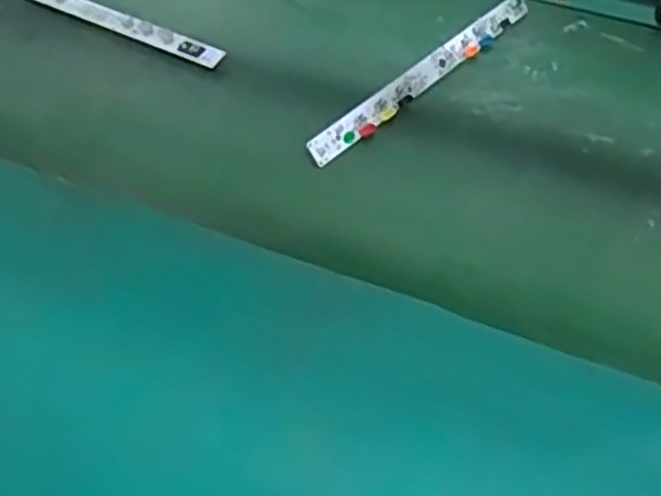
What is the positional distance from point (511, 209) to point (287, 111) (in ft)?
0.657

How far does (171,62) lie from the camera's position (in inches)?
26.85

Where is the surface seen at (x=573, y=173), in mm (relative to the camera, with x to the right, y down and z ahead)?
(184, -57, 556)

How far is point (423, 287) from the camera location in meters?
0.504

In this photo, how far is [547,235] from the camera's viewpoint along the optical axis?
0.521 metres

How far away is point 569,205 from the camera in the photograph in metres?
0.536

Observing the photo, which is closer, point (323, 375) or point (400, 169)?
point (323, 375)

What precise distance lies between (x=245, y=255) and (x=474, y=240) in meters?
0.160

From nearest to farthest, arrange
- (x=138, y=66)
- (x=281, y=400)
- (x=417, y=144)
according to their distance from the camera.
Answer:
(x=281, y=400) → (x=417, y=144) → (x=138, y=66)

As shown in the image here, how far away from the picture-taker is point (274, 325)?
1.504ft

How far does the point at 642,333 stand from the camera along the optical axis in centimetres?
46.9

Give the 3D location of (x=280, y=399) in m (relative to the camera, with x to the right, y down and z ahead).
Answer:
(-0.028, 0.087, 0.442)

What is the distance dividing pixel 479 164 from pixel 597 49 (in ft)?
0.644

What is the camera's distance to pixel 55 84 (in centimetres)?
67.1

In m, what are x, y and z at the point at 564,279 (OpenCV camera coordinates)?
(0.158, 0.021, 0.499)

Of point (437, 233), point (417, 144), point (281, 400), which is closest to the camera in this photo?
point (281, 400)

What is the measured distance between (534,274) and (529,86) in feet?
0.672

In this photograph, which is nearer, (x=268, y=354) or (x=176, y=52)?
(x=268, y=354)

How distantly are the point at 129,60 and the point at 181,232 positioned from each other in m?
0.252

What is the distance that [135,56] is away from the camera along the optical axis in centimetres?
69.1

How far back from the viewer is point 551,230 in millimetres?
523

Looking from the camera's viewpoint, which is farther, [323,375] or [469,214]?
[469,214]

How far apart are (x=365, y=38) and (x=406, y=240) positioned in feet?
0.829
